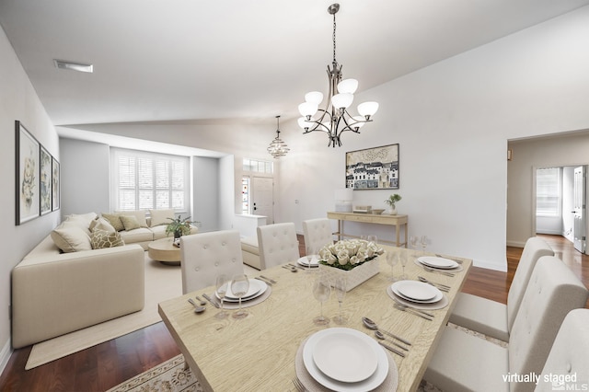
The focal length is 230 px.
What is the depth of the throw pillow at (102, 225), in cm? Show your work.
Endpoints: (89, 230), (116, 230)
True span ≈ 40.7 cm
Span in pixels = 116 − 89 = 27 px
Depth = focal length × true span / span in pixels = 230 × 40.7 / 27 = 346.7 cm
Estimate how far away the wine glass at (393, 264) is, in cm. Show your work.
Endpoints: (392, 250), (392, 281)
True span ≈ 19.8 cm
Span in pixels = 281 − 250 = 31 px
Depth = focal length × true span / span in pixels = 230 × 19.8 / 31 = 146.9 cm
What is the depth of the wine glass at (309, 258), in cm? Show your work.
Endpoints: (304, 244), (309, 269)
True span ≈ 18.6 cm
Span in pixels = √((309 − 304)² + (269 − 244)²) = 25 px
Depth = focal length × true span / span in pixels = 230 × 18.6 / 25 = 171.1 cm
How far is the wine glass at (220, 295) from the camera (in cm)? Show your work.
Endpoints: (221, 274), (222, 319)
True span ≈ 21.0 cm
Span in pixels = √((222 − 221)² + (319 − 274)²) = 45 px
Depth = focal length × true span / span in pixels = 230 × 21.0 / 45 = 107.3 cm
